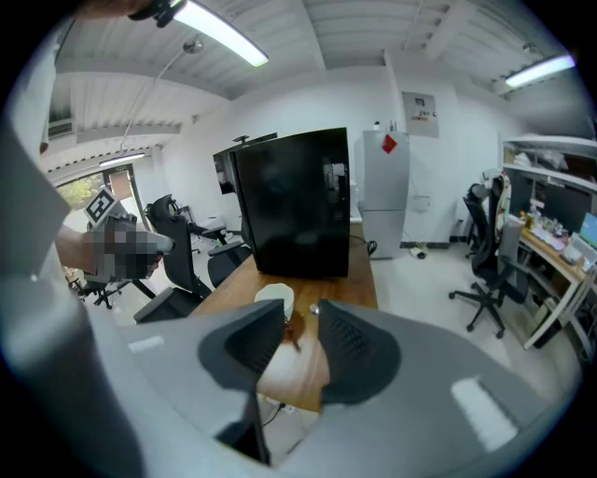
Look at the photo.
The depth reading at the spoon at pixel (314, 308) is 39.6 centimeters.
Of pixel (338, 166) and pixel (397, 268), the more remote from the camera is pixel (397, 268).
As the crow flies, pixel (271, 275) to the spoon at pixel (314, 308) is 24.2 centimeters.
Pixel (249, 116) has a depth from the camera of 186.0 centimeters.
